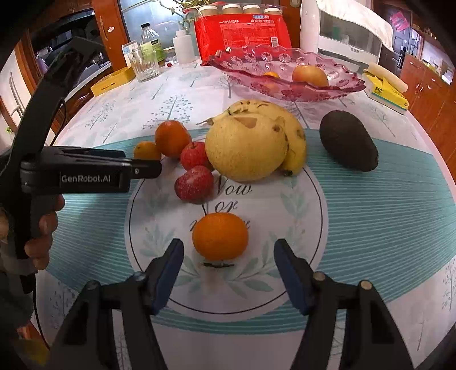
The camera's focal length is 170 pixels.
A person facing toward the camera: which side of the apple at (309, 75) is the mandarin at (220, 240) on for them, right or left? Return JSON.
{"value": "right"}
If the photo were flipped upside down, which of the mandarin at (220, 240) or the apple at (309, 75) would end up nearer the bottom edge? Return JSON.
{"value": "the apple"}
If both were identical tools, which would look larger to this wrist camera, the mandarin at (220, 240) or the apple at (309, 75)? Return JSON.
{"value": "the mandarin"}
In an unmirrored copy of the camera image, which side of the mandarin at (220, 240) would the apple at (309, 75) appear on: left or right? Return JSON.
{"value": "right"}
